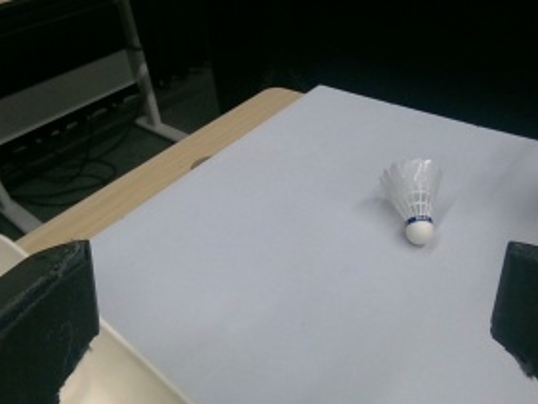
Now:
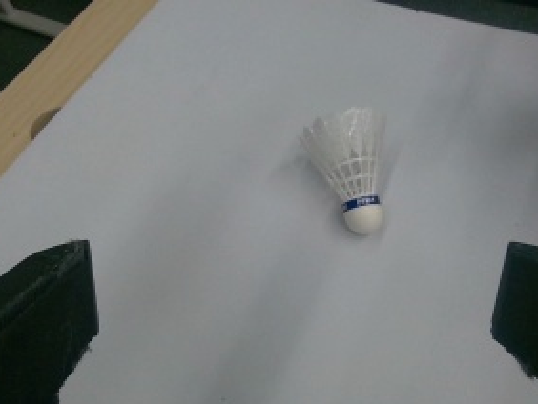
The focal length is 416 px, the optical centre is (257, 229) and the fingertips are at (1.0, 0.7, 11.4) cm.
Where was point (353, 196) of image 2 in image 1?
[413, 215]
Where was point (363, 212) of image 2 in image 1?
[420, 226]
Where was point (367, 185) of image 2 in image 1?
[424, 210]
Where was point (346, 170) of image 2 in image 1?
[409, 198]
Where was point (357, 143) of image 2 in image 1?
[420, 181]
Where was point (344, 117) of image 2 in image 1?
[413, 163]
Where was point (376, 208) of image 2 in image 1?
[430, 226]
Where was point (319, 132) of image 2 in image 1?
[394, 172]
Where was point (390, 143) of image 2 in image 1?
[446, 198]
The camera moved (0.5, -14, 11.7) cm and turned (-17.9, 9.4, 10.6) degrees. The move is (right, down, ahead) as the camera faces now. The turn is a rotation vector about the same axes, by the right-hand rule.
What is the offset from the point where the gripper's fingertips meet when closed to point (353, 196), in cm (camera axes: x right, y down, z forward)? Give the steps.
Same point in image 1: (413, 215)
Lens distortion: small
With the camera's turn undone = (413, 215) rotated by (17.9, -9.4, -10.6) degrees = (329, 60)
Parallax in y = 60 - 196 = -136 px
Pixels from centre = 60 - 229 = -169 px
Depth = (focal length * move down - pixels from centre * move ahead) / parallax = (416 * (-14) - (-169) * 11.7) / (-136) = (-5824 - (-1977.3)) / (-136) = -3846.7 / (-136) = 28.3 cm
Right of the camera = (x - centre x) * depth / focal length = (353 - 257) * 28.3 / 416 = 6.5 cm
Down from the camera = (y - centre y) * depth / focal length = (196 - 229) * 28.3 / 416 = -2.2 cm
Offset = (right, down, depth) - fingertips = (6.5, -2.2, 28.3) - (1.0, 0.7, 11.4) = (5.5, -2.9, 16.9) cm
If I closed now, would that point be between the fingertips? no
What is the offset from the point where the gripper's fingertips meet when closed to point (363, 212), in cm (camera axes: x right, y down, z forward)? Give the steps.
Same point in image 1: (420, 226)
Lens distortion: small
With the camera's turn undone = (420, 226) rotated by (17.9, -9.4, -10.6) degrees = (337, 70)
Parallax in y = 70 - 212 = -142 px
Pixels from centre = 70 - 229 = -159 px
Depth = (focal length * move down - pixels from centre * move ahead) / parallax = (416 * (-14) - (-159) * 11.7) / (-142) = (-5824 - (-1860.3)) / (-142) = -3963.7 / (-142) = 27.9 cm
Right of the camera = (x - centre x) * depth / focal length = (363 - 257) * 27.9 / 416 = 7.1 cm
Down from the camera = (y - centre y) * depth / focal length = (212 - 229) * 27.9 / 416 = -1.1 cm
Offset = (right, down, depth) - fingertips = (7.1, -1.1, 27.9) - (1.0, 0.7, 11.4) = (6.1, -1.8, 16.5) cm
If I closed now, would that point be between the fingertips? no
